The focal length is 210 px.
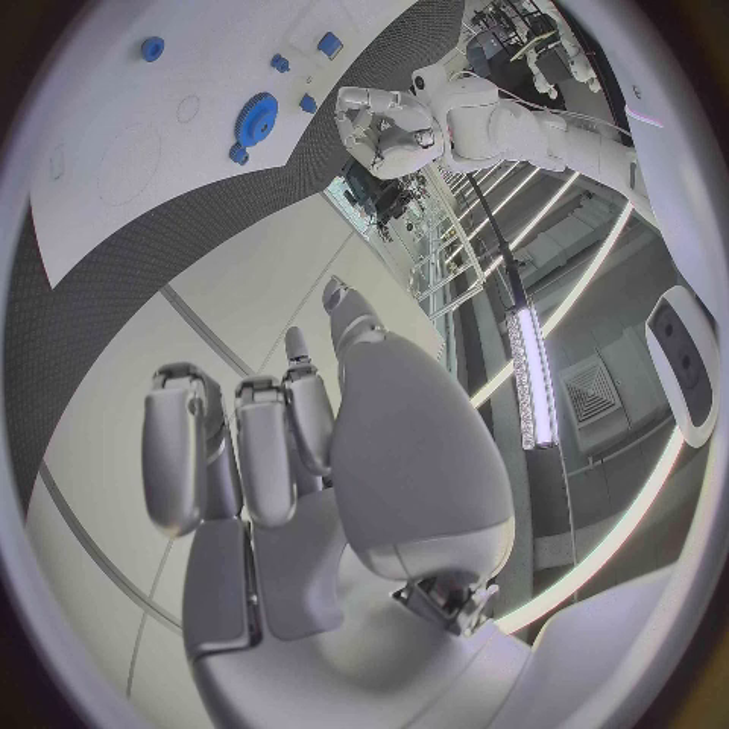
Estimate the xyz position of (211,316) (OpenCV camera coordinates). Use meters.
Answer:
(-0.618, -0.160, 0.733)

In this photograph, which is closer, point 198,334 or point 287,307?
point 198,334

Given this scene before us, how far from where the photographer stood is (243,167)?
0.696ft

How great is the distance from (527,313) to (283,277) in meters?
1.10

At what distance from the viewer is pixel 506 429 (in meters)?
1.94

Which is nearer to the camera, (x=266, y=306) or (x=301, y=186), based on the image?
(x=301, y=186)

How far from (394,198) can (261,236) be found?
1413mm

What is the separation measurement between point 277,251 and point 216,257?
1.063ft

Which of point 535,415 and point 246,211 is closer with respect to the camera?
point 246,211

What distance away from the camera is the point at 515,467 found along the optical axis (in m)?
1.67

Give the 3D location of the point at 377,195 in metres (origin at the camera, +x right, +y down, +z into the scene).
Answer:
(0.180, -1.241, 1.643)

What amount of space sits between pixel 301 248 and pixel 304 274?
0.12m

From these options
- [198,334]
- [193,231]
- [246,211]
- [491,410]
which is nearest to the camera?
[193,231]

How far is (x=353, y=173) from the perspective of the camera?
143.4 centimetres

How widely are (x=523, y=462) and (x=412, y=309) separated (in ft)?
5.67

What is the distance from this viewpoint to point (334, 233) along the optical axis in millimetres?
1227

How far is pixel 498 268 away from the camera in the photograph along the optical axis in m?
2.57

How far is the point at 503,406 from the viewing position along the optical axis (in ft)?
6.80

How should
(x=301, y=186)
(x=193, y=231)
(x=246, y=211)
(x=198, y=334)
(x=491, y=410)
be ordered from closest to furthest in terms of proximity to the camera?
(x=193, y=231) < (x=246, y=211) < (x=301, y=186) < (x=198, y=334) < (x=491, y=410)

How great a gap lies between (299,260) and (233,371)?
2.003 ft

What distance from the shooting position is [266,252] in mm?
929

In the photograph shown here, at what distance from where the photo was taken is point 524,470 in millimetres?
1566

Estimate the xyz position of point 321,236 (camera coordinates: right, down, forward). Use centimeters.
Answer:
(-22.6, -63.2, 116.6)
